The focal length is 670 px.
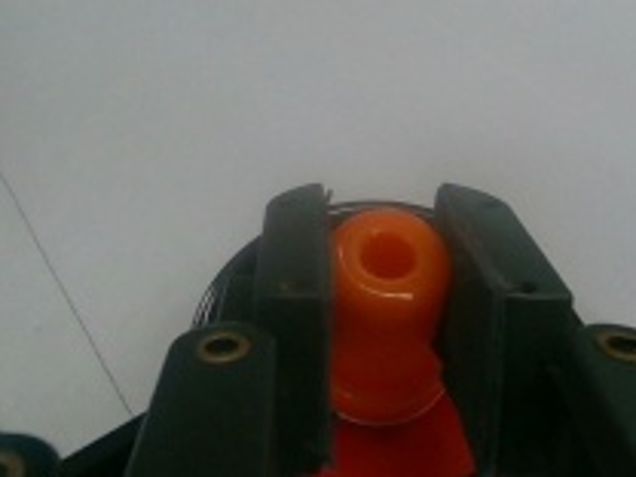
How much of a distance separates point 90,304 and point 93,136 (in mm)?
54

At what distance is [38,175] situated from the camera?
16.8 cm

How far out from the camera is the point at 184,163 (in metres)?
0.168

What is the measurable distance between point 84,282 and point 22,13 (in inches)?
4.64

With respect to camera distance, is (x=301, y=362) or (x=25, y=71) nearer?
(x=301, y=362)

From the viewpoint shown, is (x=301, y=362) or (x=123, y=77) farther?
(x=123, y=77)

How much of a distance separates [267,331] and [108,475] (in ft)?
0.070

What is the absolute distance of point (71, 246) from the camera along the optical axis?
15.3 cm

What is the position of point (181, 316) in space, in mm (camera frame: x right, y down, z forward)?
(-28, 16, 140)

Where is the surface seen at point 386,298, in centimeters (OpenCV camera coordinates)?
(0.9, 0.8, 9.0)

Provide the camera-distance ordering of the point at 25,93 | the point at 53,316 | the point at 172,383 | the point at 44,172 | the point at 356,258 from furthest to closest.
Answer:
the point at 25,93 → the point at 44,172 → the point at 53,316 → the point at 356,258 → the point at 172,383

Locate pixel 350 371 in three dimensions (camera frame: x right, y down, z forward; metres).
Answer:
(0.005, 0.019, 0.096)

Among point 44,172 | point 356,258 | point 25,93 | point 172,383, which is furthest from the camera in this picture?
point 25,93

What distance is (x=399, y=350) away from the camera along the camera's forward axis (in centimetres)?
9.3

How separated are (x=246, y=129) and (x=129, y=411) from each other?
0.261 ft

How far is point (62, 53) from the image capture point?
7.91 inches

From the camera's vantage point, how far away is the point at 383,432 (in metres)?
0.097

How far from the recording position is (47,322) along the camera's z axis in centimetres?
14.0

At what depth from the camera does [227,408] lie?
6.1 centimetres

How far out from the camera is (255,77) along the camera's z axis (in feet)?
0.621

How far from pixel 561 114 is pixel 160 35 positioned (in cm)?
12.1

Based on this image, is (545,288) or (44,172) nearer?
(545,288)

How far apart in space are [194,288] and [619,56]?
0.137 metres
